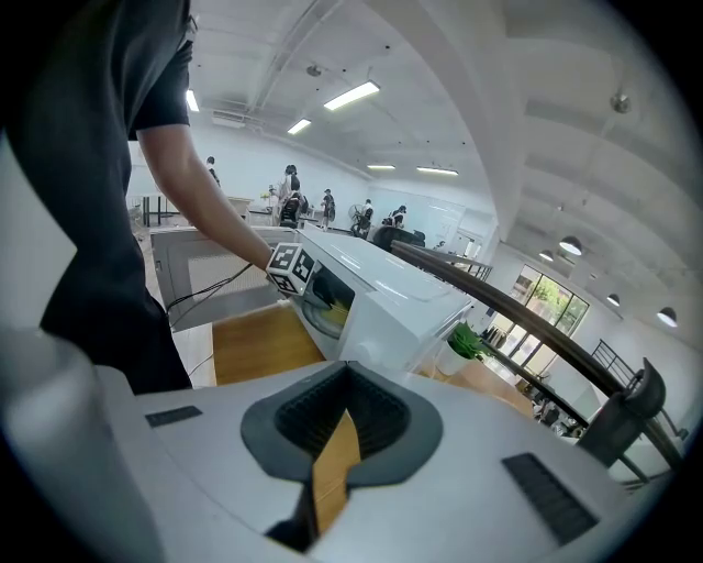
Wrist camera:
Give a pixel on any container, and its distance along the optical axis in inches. (336,318), 17.5 in
